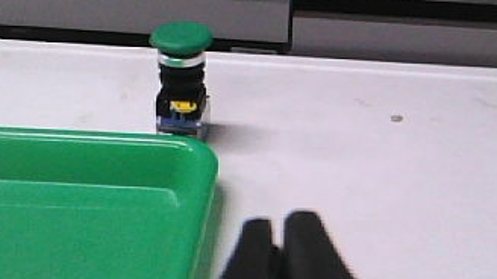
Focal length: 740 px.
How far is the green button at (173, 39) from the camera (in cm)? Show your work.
Physical size ≈ 3.8 cm
Edges: (150, 39), (212, 39)
Size in the image = 212 − 150 = 62 px
Depth = focal length × physical size / size in the image = 740 × 3.8 / 62 = 45.4 cm
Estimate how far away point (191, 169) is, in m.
0.436
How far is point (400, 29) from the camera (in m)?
0.610
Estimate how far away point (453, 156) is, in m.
0.490
